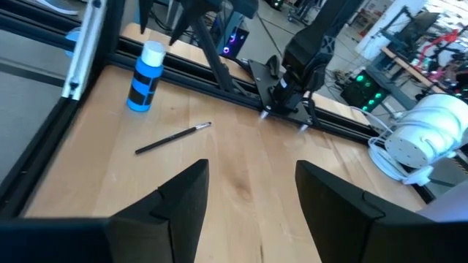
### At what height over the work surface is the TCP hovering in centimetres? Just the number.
17.5

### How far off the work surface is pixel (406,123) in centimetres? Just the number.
11.1

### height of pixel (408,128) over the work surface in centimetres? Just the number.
10.7

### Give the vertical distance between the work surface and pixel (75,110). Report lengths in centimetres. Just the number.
0.0

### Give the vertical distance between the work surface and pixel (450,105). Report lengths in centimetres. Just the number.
18.3

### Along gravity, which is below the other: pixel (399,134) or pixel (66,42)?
pixel (66,42)

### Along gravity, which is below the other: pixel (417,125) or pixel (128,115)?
pixel (128,115)

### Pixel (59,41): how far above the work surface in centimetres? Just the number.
1.6

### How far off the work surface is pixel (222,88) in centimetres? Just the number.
2.2

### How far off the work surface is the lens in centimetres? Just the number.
24.9

